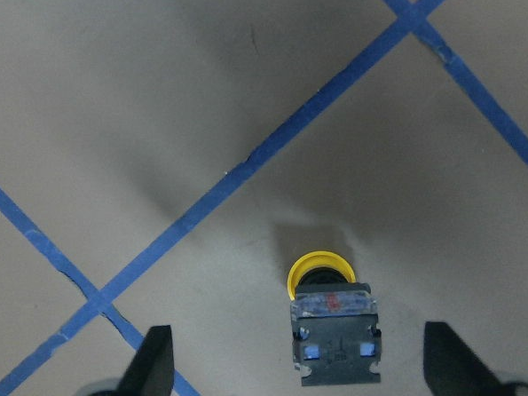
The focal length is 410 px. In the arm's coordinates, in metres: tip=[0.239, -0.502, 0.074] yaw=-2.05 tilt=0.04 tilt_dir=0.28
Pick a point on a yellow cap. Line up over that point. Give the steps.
Yellow cap: pixel (312, 260)
Where the gripper would land: (294, 319)
Offset right in the image ≈ 0.013 m
Offset up in the image ≈ 0.008 m
Image right, in the arm's axes = (cos(yaw), sin(yaw)) = (cos(-2.05), sin(-2.05)) = (-0.461, -0.887)
Image up, in the arm's axes = (-sin(yaw), cos(yaw)) = (0.887, -0.461)
Move = offset right · image right + offset up · image up = 0.013 · (-0.461, -0.887) + 0.008 · (0.887, -0.461) = (0.001, -0.015) m
Target = tip + move = (0.239, -0.502) + (0.001, -0.015) = (0.240, -0.517) m
Length of the move = √(0.001² + (-0.015)²) = 0.015 m
Already lined up (within 0.02 m)? 0.015 < 0.02, so yes
